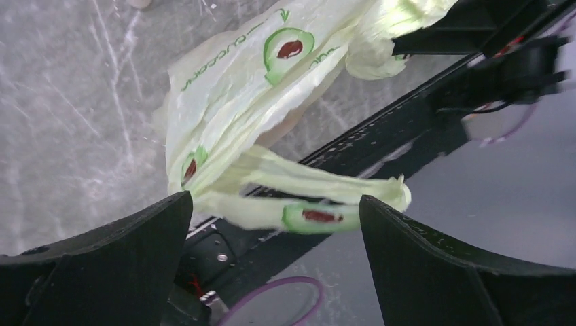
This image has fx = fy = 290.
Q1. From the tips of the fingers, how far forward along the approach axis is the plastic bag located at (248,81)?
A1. Approximately 11.1 cm

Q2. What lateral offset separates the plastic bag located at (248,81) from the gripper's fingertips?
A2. 2.4 cm left

